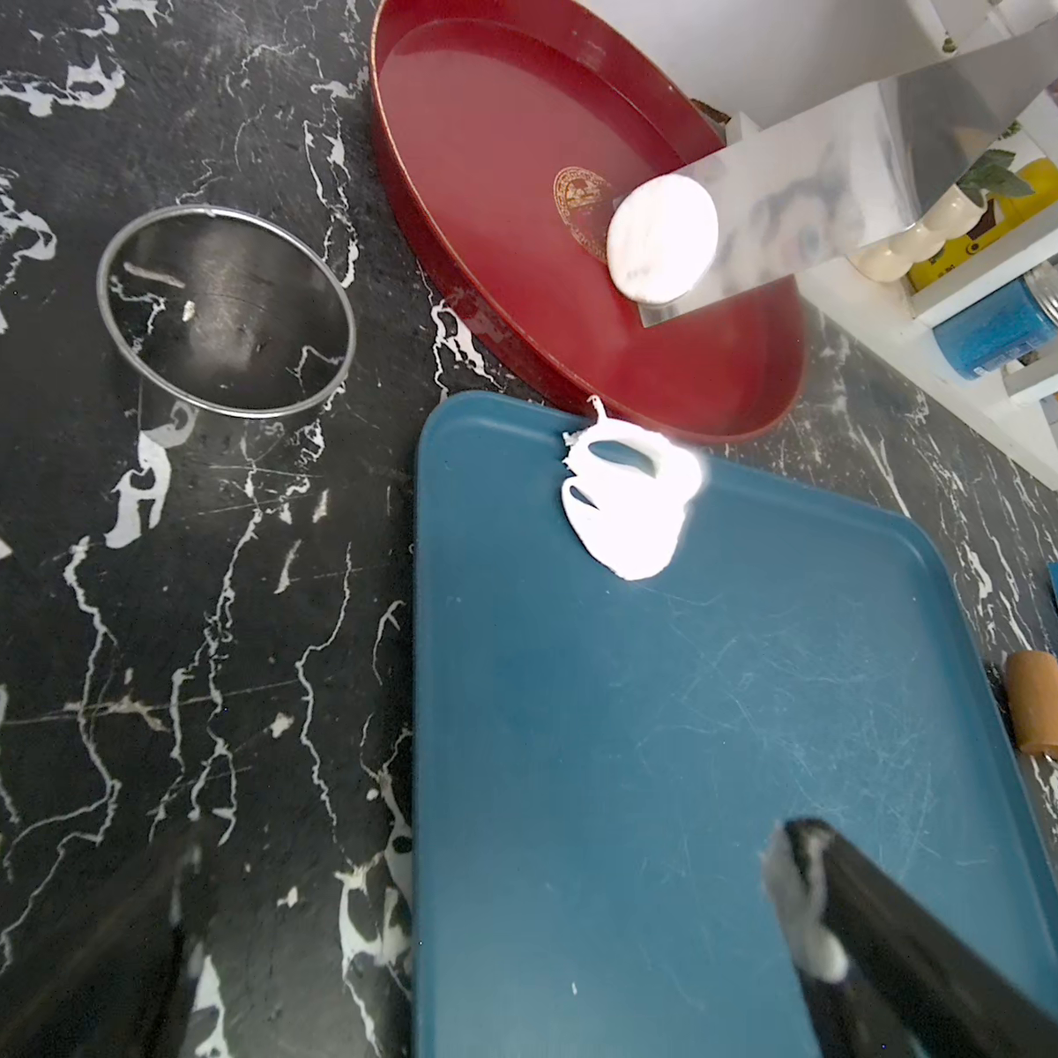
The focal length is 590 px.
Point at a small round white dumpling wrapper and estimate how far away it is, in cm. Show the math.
Location: (664, 240)
Opposite edges: (620, 207), (704, 272)
Size in the image = sqrt((704 - 620)^2 + (272 - 207)^2) = 106 px
True size ≈ 6.0 cm
Distance from the camera = focal length * true size / size in the image = 590 * 6.0 / 106 = 33.4 cm
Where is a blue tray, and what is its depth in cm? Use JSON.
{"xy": [681, 733], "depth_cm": 24.4}
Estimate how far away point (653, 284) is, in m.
0.333
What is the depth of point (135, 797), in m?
0.153
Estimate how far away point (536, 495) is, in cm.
25.2
